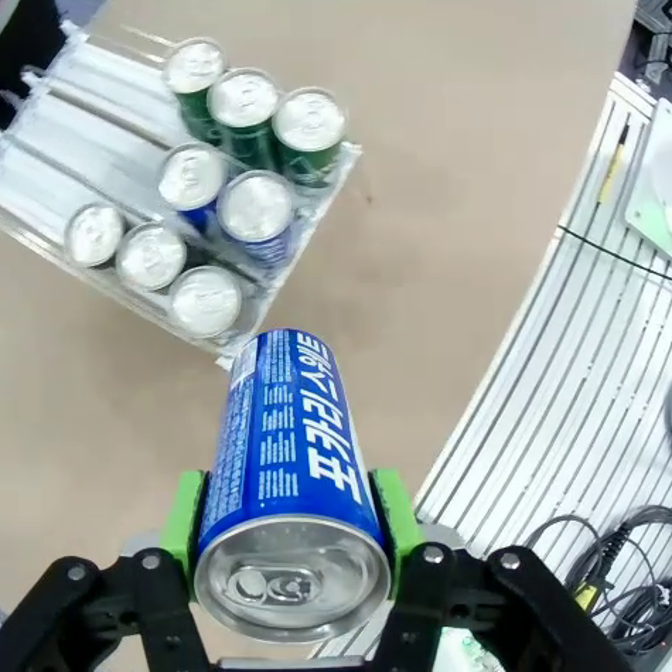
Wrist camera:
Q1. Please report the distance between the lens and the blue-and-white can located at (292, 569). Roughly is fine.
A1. Approximately 0.11 m

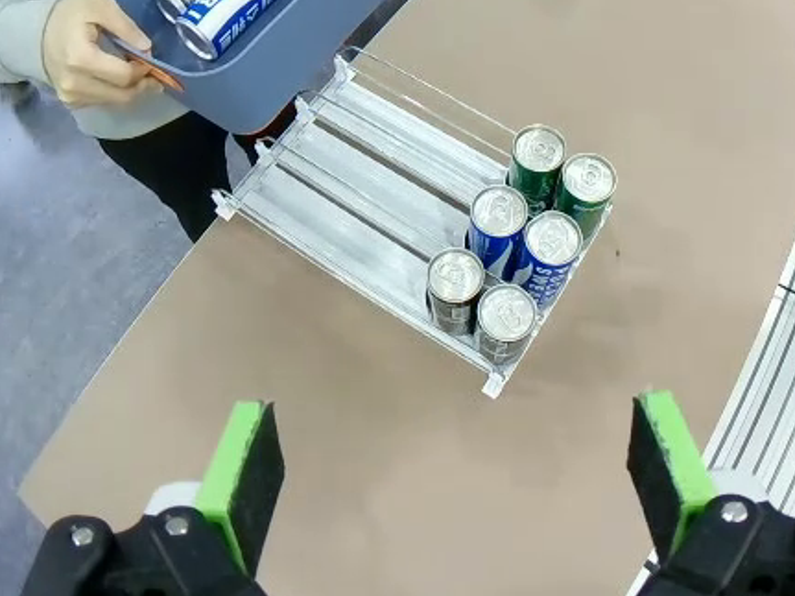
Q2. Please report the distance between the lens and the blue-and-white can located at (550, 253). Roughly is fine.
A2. Approximately 0.57 m

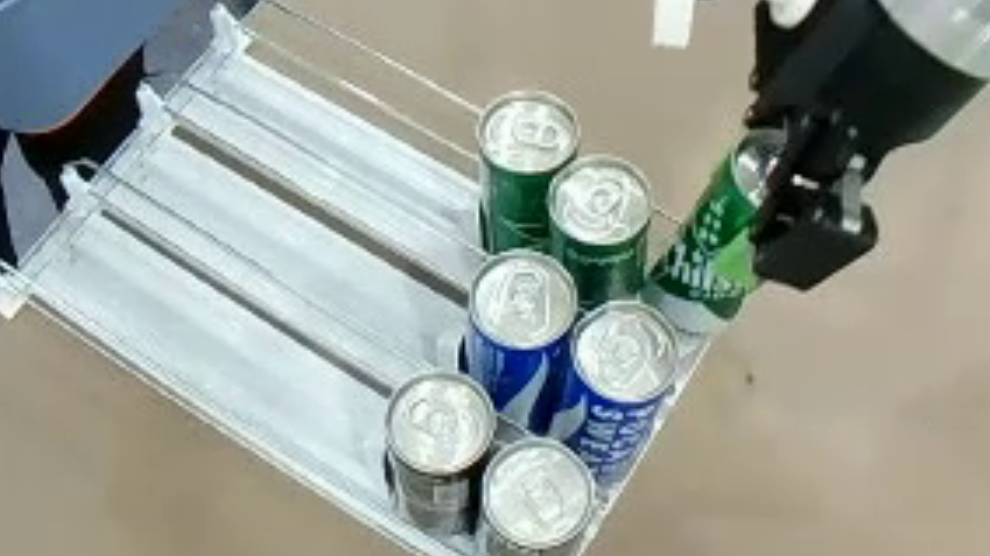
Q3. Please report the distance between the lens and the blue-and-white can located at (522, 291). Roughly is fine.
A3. Approximately 0.59 m

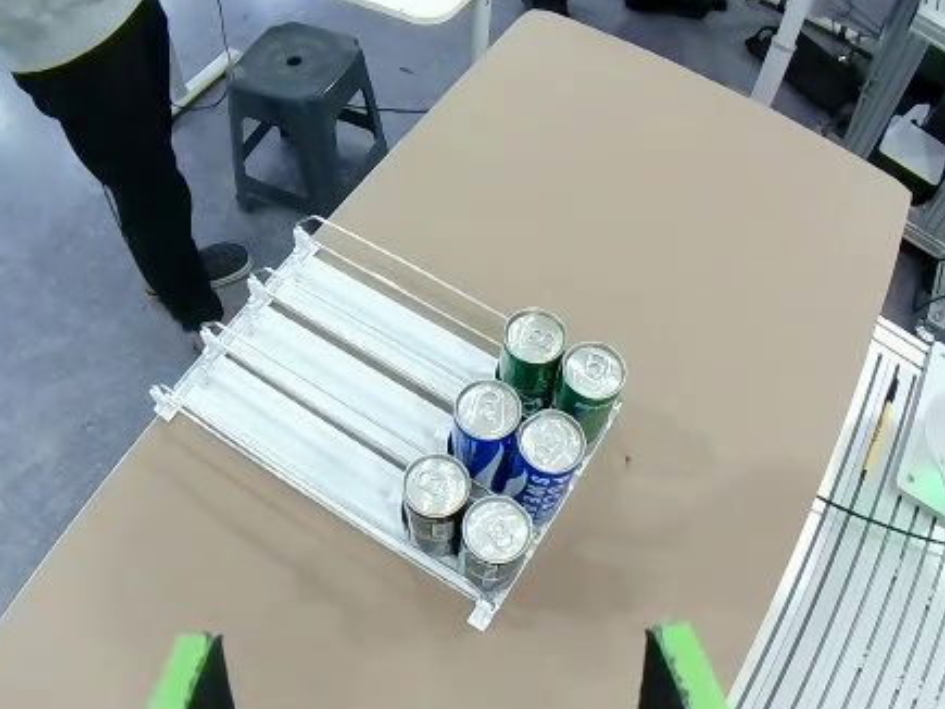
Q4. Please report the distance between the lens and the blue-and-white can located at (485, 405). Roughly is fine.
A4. Approximately 0.59 m

